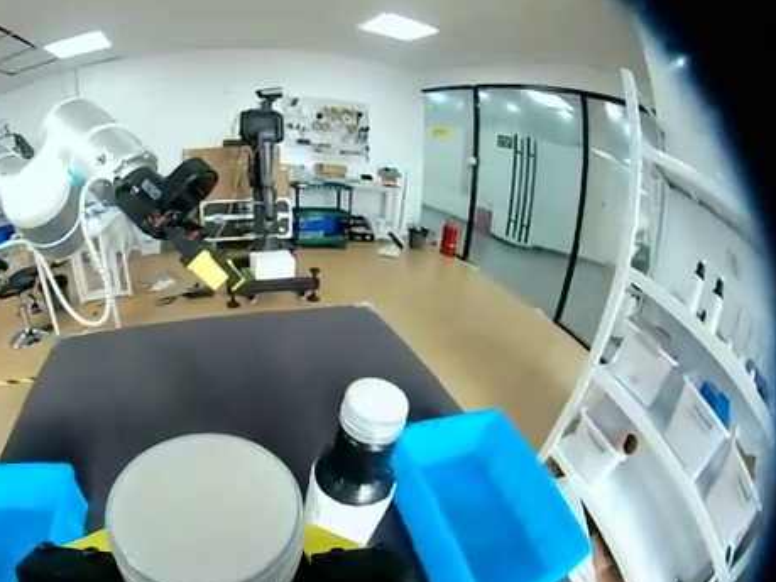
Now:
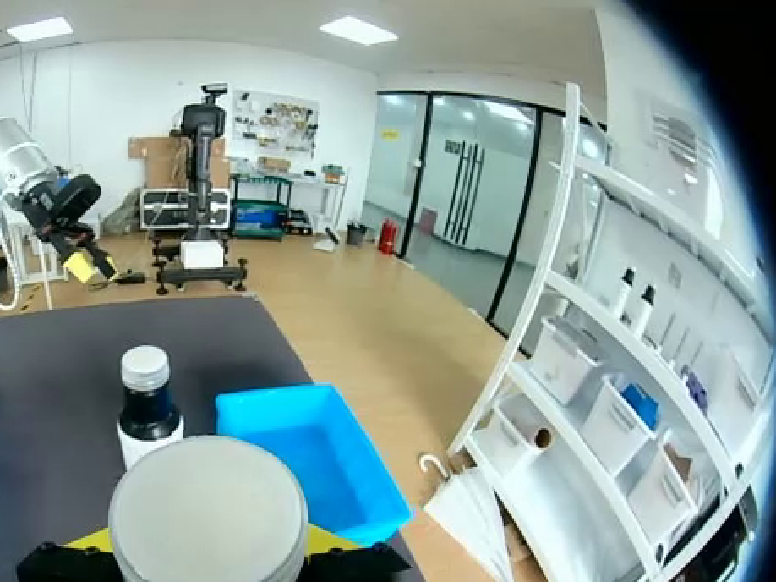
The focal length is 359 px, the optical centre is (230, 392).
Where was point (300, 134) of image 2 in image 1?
[352, 138]
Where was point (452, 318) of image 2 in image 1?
[521, 321]
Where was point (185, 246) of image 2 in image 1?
[254, 256]
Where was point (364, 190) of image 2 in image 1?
[420, 191]
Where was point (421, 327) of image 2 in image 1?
[495, 331]
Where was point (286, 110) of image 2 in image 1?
[336, 114]
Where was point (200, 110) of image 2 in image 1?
[258, 116]
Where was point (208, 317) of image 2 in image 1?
[327, 331]
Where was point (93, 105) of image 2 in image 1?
[141, 119]
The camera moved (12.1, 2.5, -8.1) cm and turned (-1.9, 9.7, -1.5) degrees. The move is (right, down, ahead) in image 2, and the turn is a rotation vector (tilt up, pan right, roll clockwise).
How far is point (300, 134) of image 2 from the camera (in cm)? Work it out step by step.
Same point in image 1: (352, 138)
Lens distortion: too large to triangulate
Estimated depth ≈ 358.1 cm
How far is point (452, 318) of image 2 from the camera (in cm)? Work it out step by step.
Same point in image 1: (521, 321)
Lens distortion: too large to triangulate
Estimated depth ≈ 272.5 cm
